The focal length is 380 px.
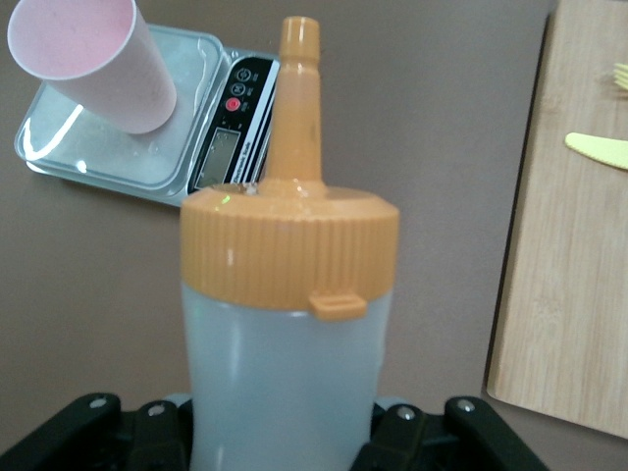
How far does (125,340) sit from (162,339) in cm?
3.0

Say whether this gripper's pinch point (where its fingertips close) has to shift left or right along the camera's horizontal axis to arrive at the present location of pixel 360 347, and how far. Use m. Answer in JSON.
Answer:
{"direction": "right", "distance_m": 0.031}

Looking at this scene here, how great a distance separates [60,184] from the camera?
0.332 metres

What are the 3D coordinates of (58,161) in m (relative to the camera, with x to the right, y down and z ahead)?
(-0.204, -0.060, 0.297)

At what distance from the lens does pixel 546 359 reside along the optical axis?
0.815 ft

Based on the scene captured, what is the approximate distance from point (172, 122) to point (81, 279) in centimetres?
14.8

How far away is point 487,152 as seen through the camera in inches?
11.92

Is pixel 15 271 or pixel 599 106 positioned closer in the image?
pixel 599 106

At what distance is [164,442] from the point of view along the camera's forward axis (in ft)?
0.302

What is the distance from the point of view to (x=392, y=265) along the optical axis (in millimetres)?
281

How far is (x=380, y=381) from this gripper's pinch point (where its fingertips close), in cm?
12.7

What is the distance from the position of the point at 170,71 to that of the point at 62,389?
26.3 centimetres

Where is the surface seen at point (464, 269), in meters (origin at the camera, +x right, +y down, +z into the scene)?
(0.111, 0.024, 0.283)

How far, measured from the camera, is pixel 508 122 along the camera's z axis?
30.7cm

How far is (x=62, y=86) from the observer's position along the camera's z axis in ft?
0.711

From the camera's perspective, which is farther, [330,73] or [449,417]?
[330,73]

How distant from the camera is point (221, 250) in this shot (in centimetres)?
6.9

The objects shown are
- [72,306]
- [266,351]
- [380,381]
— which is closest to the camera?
[266,351]

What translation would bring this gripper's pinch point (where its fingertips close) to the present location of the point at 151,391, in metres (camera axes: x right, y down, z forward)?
(-0.112, 0.055, 0.118)

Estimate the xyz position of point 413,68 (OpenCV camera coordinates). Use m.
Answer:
(0.084, -0.146, 0.327)

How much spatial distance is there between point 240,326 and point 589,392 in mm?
269

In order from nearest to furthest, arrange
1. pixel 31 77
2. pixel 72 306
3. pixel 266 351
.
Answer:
pixel 266 351 → pixel 72 306 → pixel 31 77

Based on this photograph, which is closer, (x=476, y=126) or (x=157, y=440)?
(x=157, y=440)

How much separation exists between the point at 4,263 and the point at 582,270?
0.451m

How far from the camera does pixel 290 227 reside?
6.5 centimetres

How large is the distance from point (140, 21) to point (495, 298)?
29.6cm

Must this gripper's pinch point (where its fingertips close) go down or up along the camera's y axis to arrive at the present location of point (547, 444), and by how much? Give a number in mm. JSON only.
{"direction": "down", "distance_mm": 79}
